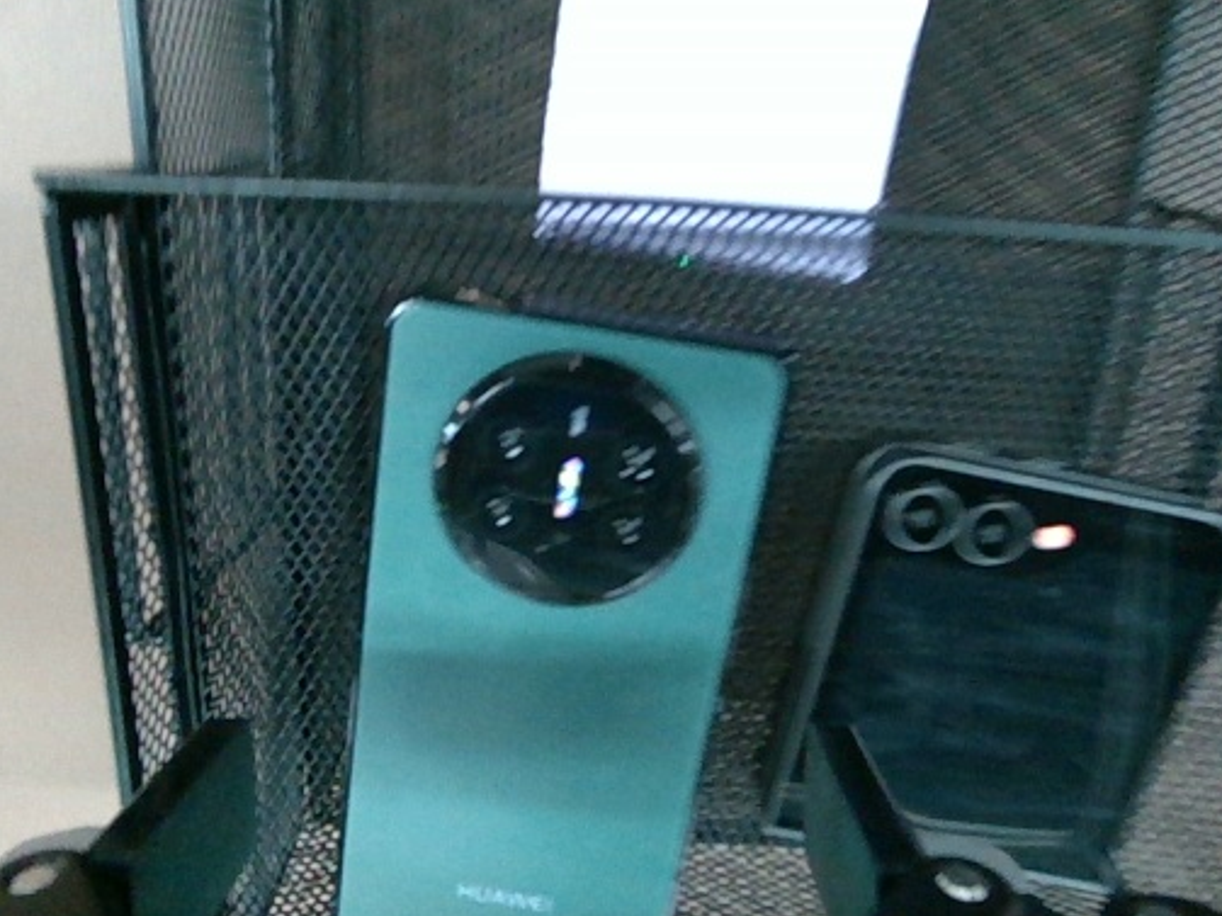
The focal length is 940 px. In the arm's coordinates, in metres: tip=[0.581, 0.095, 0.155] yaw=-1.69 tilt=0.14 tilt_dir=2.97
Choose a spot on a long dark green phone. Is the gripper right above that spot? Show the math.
Long dark green phone: at (559, 647)
Going straight down, the gripper lands at: (544, 698)
Error right in the image ≈ 0.003 m
Error up in the image ≈ 0.011 m
Image right, in the arm's axes = (cos(yaw), sin(yaw)) = (cos(-1.69), sin(-1.69)) = (-0.119, -0.993)
Image up, in the arm's axes = (-sin(yaw), cos(yaw)) = (0.993, -0.119)
Move = error right × image right + error up × image up = 0.003 × (-0.119, -0.993) + 0.011 × (0.993, -0.119) = (0.011, -0.004) m
New position = tip + move = (0.581, 0.095) + (0.011, -0.004) = (0.592, 0.091) m
Distance to move = √(0.011² + (-0.004)²) = 0.012 m
Lined up (within 0.02 m)? 0.012 < 0.02, so yes
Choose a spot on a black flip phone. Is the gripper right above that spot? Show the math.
Black flip phone: at (1021, 657)
Going straight down, the gripper lands at: (544, 698)
Error right in the image ≈ 0.088 m
Error up in the image ≈ 0.010 m
Image right, in the arm's axes = (cos(yaw), sin(yaw)) = (cos(-1.69), sin(-1.69)) = (-0.119, -0.993)
Image up, in the arm's axes = (-sin(yaw), cos(yaw)) = (0.993, -0.119)
Move = error right × image right + error up × image up = 0.088 × (-0.119, -0.993) + 0.010 × (0.993, -0.119) = (-0.001, -0.089) m
New position = tip + move = (0.581, 0.095) + (-0.001, -0.089) = (0.580, 0.006) m
Distance to move = √((-0.001)² + (-0.089)²) = 0.089 m
Lined up (within 0.02 m)? 0.089 ≥ 0.02, so no
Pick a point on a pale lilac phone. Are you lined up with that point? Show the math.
Pale lilac phone: at (742, 23)
Going straight down, the gripper lands at: (544, 698)
Error right in the image ≈ 0.041 m
Error up in the image ≈ 0.127 m
Image right, in the arm's axes = (cos(yaw), sin(yaw)) = (cos(-1.69), sin(-1.69)) = (-0.119, -0.993)
Image up, in the arm's axes = (-sin(yaw), cos(yaw)) = (0.993, -0.119)
Move = error right × image right + error up × image up = 0.041 × (-0.119, -0.993) + 0.127 × (0.993, -0.119) = (0.121, -0.056) m
New position = tip + move = (0.581, 0.095) + (0.121, -0.056) = (0.702, 0.039) m
Distance to move = √(0.121² + (-0.056)²) = 0.133 m
Lined up (within 0.02 m)? 0.133 ≥ 0.02, so no
